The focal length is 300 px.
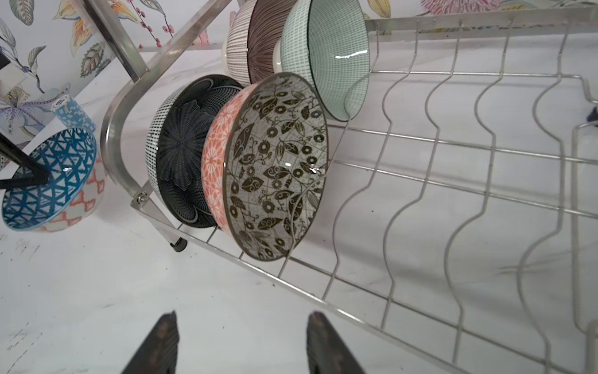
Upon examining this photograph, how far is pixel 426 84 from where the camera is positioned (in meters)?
0.362

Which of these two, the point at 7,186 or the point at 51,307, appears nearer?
the point at 7,186

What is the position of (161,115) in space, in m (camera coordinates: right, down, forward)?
(-0.093, -0.045, 0.184)

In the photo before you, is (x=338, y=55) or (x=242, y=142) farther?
(x=338, y=55)

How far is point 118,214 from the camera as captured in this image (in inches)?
13.53

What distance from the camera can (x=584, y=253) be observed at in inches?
9.63

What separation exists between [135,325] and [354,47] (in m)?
0.327

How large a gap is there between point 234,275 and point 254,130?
0.423ft

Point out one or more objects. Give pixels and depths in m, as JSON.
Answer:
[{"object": "black-and-white floral bowl", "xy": [275, 165], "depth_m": 0.253}, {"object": "radial-lined bowl", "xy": [258, 32], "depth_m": 0.246}, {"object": "navy petal bowl", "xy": [183, 152], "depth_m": 0.251}, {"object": "pale green bowl", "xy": [330, 45], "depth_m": 0.295}]

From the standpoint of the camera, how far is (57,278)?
1.010 feet

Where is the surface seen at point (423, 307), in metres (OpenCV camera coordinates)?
(0.083, 0.078, 0.240)

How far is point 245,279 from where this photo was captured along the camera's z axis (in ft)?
0.893

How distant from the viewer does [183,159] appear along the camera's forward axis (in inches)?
9.90

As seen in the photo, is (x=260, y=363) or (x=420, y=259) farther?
(x=420, y=259)

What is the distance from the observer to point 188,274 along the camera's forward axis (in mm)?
284

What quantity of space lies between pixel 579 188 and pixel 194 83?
0.293 meters

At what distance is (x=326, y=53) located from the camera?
295mm

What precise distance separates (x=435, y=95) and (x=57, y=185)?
443 mm
